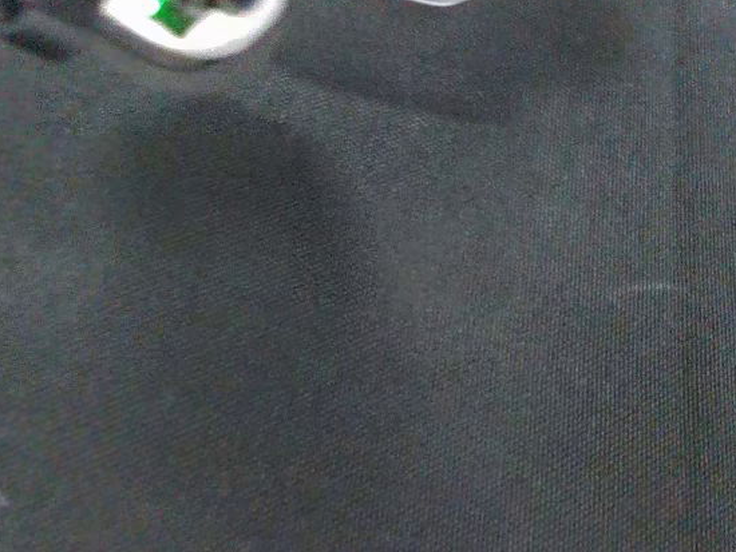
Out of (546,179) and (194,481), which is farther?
(546,179)

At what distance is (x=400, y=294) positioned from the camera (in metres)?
0.130

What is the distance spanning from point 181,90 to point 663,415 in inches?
3.71

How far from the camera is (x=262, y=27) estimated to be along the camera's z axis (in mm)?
145

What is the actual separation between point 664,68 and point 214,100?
8.5 centimetres

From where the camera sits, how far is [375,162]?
138mm

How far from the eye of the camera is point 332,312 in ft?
0.415

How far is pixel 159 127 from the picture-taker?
0.439ft

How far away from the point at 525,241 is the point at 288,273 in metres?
0.040

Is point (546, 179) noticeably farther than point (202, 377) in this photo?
Yes

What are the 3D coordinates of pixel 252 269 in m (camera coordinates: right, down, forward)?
(-0.018, -0.001, 0.127)

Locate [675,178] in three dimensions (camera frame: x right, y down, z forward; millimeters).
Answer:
(55, -18, 148)

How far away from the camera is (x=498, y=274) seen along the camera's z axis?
0.439 feet

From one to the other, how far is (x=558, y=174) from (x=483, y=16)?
0.035 meters

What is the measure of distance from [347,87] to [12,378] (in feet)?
0.235

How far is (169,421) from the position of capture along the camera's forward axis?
0.116 metres

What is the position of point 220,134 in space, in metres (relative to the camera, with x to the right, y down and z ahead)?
(-0.024, -0.023, 0.135)

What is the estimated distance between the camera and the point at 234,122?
13.7 cm

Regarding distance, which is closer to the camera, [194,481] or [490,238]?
[194,481]

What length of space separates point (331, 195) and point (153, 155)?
0.095 feet

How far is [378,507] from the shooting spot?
116mm
